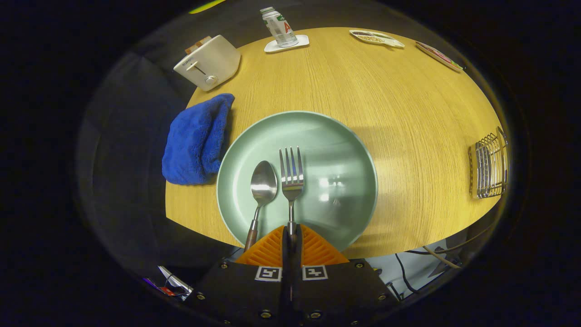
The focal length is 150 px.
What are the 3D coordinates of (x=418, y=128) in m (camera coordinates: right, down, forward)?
(0.170, -0.065, 0.144)

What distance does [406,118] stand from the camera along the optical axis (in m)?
0.153

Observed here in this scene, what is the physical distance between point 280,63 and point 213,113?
0.714 ft

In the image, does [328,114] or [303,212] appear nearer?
[303,212]

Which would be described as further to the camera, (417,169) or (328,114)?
(328,114)

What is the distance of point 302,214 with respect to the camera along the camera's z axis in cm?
15.8

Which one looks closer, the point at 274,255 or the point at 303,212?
the point at 274,255

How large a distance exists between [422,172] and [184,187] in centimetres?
39.6

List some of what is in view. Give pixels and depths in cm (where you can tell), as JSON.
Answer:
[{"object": "green plate", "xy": [344, 149], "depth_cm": 15.6}, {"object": "bottle", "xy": [278, 26]}, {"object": "wire cutlery holder", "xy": [489, 165]}, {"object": "coaster", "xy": [302, 42]}, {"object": "blue towel", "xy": [195, 141], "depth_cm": 17.5}, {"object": "round wooden table", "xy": [362, 91], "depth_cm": 18.4}]

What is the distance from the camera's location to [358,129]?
0.552ft

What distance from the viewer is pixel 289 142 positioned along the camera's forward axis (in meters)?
0.181

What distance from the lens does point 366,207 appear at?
12.9cm

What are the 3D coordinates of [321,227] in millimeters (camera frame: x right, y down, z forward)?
(28, 72, 147)

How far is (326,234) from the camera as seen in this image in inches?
5.54

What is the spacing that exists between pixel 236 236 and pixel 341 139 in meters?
0.180

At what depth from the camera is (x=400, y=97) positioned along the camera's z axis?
6.45 inches

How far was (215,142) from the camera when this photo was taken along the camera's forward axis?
19.1cm

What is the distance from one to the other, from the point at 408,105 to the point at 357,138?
13.5 cm
